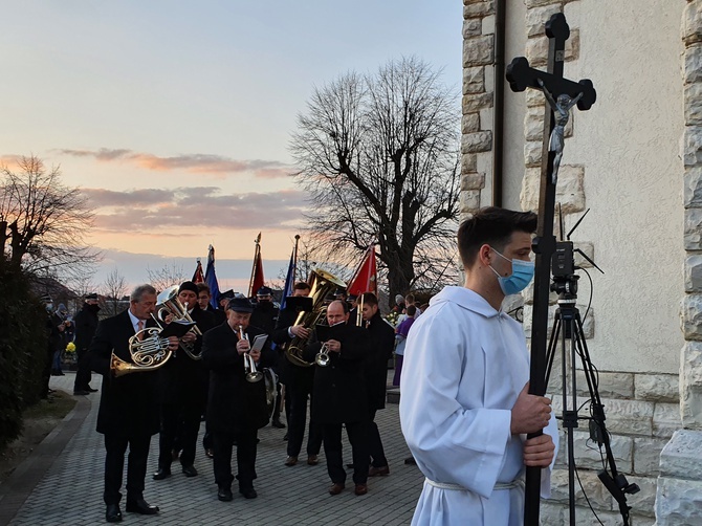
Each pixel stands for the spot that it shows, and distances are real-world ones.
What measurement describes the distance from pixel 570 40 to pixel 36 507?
6647 mm

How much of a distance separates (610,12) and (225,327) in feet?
16.0

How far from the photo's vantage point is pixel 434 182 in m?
37.1

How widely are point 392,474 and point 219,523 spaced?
3042mm

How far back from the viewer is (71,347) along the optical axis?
92.6ft

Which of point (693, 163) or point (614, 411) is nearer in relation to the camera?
point (693, 163)

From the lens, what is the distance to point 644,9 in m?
6.56

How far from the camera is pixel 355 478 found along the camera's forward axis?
880cm

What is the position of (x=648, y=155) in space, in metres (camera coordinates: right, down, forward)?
(2.33, -0.84, 6.44)

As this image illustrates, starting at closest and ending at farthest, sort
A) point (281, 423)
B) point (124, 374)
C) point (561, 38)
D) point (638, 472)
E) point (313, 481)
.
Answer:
point (561, 38) → point (638, 472) → point (124, 374) → point (313, 481) → point (281, 423)

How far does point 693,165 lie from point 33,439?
10.4 metres

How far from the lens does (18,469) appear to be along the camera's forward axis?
386 inches

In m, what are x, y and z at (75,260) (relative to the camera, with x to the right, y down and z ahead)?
(-14.81, -0.14, 44.16)

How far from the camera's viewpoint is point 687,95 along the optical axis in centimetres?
528

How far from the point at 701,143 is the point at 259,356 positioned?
5032 mm

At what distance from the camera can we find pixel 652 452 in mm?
6227

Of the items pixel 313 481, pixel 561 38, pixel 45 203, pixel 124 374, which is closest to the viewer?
pixel 561 38

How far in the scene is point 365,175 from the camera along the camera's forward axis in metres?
37.5

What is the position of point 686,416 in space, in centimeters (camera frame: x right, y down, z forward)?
(204, 93, 498)

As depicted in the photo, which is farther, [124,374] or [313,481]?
[313,481]

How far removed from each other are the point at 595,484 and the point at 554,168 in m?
4.10

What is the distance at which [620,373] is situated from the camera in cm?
649

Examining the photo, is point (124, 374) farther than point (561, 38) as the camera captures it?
Yes
